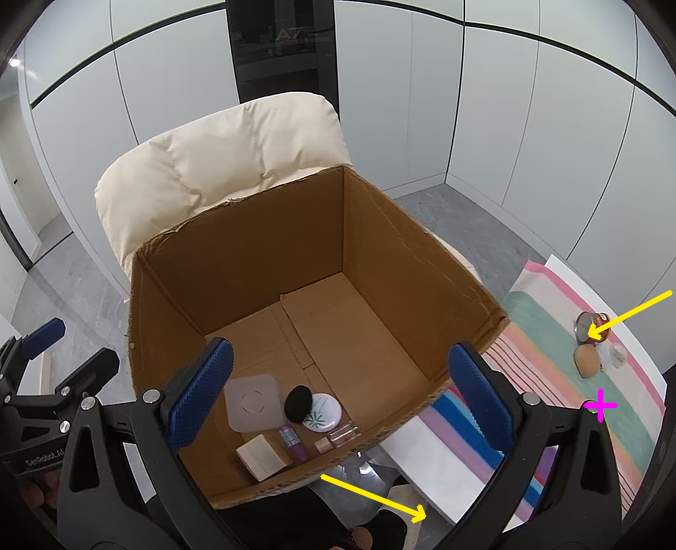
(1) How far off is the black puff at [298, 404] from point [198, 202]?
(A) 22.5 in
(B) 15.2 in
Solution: (B)
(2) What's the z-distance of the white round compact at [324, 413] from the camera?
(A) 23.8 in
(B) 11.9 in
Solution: (B)
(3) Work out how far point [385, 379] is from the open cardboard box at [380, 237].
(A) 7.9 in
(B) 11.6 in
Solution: (A)
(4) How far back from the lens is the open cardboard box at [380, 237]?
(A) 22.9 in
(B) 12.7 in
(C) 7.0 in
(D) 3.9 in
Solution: (B)
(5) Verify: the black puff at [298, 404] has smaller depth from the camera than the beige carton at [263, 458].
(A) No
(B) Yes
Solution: (A)
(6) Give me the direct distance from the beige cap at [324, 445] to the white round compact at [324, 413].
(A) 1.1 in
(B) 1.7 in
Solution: (B)
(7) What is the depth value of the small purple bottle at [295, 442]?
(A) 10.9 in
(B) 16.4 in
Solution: (A)
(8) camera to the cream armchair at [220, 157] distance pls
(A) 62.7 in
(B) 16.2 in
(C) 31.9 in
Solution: (B)
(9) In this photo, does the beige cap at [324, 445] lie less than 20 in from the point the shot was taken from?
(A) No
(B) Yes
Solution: (B)
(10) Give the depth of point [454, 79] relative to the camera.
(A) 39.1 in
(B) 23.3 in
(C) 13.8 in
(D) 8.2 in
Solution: (A)
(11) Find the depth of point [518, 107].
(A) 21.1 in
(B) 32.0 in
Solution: (B)
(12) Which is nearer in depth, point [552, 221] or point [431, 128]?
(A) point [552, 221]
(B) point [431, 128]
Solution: (A)
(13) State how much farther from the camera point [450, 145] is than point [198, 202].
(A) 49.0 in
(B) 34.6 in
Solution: (B)
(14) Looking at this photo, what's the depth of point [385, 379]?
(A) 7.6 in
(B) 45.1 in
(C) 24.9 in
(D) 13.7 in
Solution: (D)
